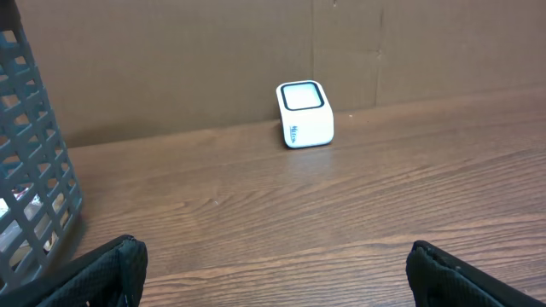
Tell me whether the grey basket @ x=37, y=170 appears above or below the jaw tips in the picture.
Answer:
Above.
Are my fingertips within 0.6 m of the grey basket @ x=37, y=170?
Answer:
Yes.
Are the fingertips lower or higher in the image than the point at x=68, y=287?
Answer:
Higher.
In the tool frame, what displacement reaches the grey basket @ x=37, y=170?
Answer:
Left: 0.228 m / down: 0.058 m / forward: 0.159 m.
